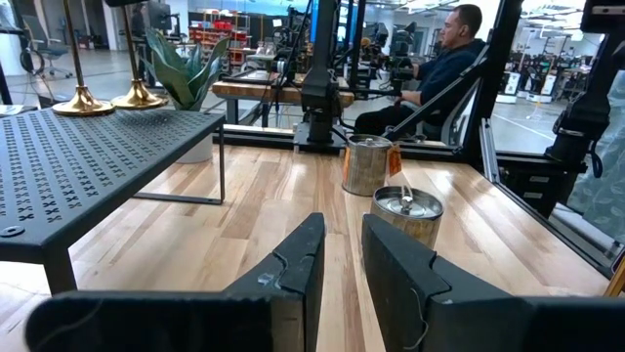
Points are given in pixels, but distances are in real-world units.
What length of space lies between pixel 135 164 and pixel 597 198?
1698 mm

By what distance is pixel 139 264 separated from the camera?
36.7cm

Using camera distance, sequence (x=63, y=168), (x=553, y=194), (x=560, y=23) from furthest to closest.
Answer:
(x=560, y=23) > (x=553, y=194) > (x=63, y=168)

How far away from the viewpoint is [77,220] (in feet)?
0.65

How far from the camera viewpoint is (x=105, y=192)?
0.754 feet

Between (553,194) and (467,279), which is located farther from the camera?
(553,194)

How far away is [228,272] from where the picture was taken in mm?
367

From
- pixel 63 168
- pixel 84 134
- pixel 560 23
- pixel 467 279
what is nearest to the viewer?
pixel 467 279

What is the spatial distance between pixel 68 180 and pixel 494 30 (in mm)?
795

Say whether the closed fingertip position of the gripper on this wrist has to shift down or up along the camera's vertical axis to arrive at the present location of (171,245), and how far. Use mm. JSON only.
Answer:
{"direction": "down", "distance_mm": 67}

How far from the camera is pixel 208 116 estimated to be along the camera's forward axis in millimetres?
465

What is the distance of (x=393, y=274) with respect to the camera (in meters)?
0.07

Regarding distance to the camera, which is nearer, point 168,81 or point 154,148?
point 154,148

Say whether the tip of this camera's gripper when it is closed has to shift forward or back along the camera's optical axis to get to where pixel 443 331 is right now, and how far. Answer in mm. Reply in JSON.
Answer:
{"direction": "back", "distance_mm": 57}

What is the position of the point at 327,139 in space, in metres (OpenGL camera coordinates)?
(0.031, 0.095, -0.772)

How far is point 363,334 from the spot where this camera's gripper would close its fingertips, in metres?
0.23

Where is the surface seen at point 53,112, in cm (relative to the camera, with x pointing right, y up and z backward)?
(-34.8, 8.7, -41.6)

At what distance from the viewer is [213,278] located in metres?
0.36

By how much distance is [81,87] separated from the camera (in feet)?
1.38

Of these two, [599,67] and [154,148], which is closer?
[154,148]

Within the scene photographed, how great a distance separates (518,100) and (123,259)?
424.3 centimetres

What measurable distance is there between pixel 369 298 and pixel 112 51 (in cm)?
570.7

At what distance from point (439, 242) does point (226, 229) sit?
1.006ft

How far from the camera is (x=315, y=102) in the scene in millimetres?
708

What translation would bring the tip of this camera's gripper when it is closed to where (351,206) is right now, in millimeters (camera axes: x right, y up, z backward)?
(51, -28, -425)

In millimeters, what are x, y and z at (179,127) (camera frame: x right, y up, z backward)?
(-171, 64, -397)
